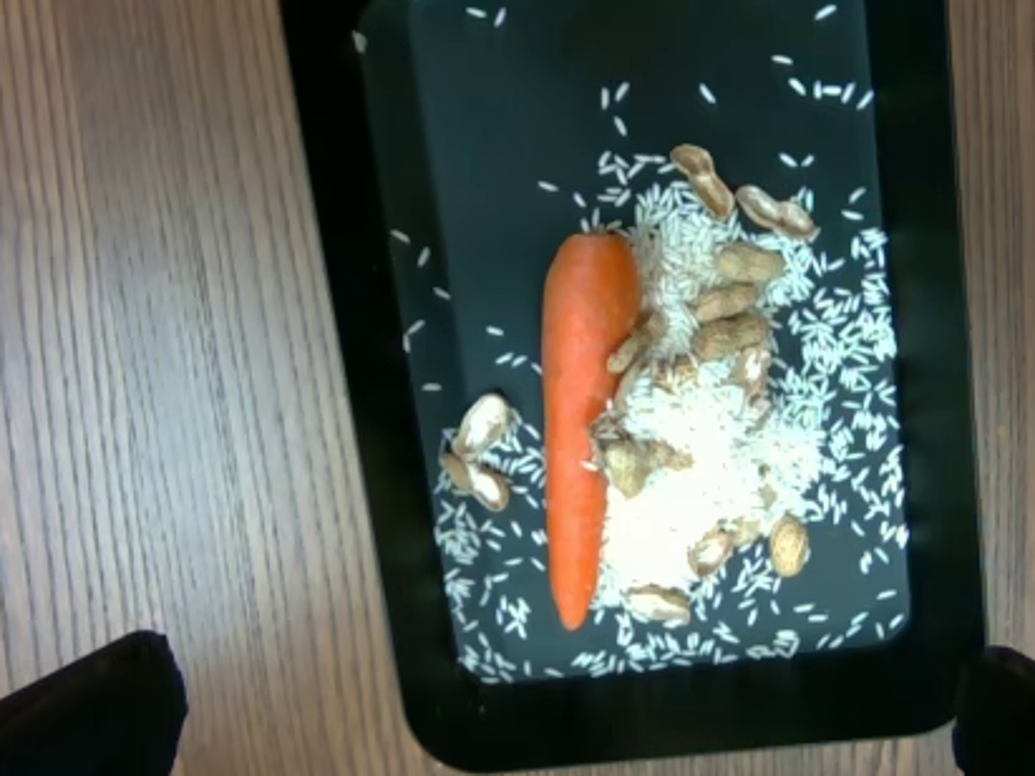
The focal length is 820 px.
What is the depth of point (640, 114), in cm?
27.0
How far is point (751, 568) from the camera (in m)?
0.29
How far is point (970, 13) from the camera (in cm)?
26.2
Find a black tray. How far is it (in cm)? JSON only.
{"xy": [867, 691], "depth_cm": 29.5}
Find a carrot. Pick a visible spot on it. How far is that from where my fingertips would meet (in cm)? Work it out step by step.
Where the fingertips would meet: pixel (564, 681), depth ~ 9.5 cm
Carrot: pixel (595, 283), depth ~ 25.5 cm
Ahead = object depth - fingertip depth = 25.5 - 9.5 = 16.0 cm
Right of the fingertips ~ 0.8 cm
Down from the fingertips ~ -6.7 cm
Distance = sqrt(ahead**2 + right**2 + down**2) = sqrt(16.0**2 + 0.8**2 + (-6.7)**2) = 17.4 cm
